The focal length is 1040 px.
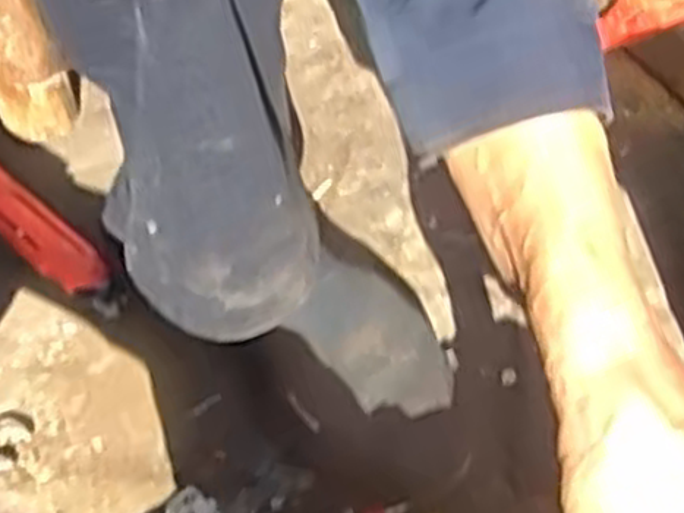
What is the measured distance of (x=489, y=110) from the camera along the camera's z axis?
368 millimetres

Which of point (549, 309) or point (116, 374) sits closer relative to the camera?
point (549, 309)

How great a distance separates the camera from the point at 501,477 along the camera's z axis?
57.6cm

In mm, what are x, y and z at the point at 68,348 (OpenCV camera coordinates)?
(-155, 51, 640)

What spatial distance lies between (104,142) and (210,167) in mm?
388

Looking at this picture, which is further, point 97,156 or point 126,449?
point 97,156

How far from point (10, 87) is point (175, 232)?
1.055 ft

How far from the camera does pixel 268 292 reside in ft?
1.491

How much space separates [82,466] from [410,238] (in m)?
0.231

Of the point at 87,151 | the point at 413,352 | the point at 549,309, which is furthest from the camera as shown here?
the point at 87,151

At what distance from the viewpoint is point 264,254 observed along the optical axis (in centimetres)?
44.1

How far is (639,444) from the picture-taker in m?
0.307

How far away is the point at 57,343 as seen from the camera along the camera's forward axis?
2.106ft

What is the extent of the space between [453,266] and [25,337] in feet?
0.831

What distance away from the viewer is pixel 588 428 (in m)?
0.316

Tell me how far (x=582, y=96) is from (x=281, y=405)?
29.5 cm

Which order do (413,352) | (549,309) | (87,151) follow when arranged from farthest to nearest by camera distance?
1. (87,151)
2. (413,352)
3. (549,309)

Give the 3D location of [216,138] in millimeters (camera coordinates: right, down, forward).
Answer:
(-43, -42, 376)

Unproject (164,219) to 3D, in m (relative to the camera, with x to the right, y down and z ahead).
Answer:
(-0.069, -0.015, 0.429)

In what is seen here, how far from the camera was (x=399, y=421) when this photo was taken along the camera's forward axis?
549 mm

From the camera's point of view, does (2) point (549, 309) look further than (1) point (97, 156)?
No

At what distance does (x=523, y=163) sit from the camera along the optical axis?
0.355m

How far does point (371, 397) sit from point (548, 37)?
0.252m
